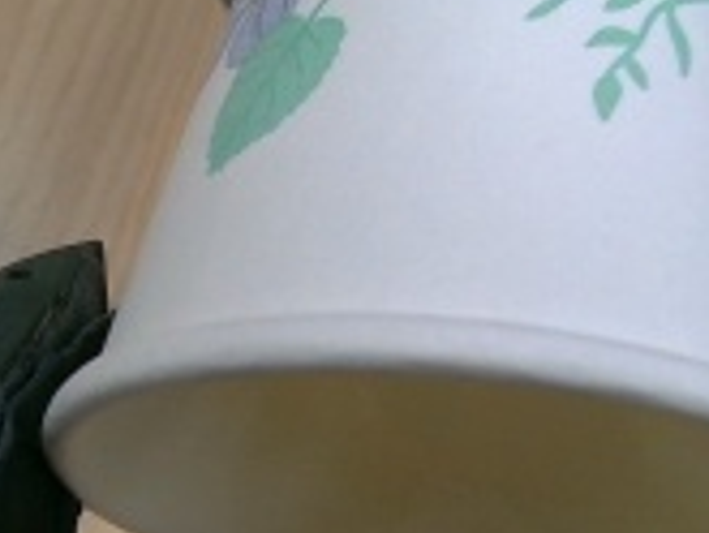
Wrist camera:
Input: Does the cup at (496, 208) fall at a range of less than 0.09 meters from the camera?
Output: Yes
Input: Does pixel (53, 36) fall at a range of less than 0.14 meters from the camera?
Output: No
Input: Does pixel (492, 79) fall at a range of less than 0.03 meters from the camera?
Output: No
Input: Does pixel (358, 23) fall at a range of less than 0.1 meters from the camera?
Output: Yes
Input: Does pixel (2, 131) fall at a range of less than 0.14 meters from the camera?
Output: No
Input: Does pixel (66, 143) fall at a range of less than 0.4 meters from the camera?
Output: Yes
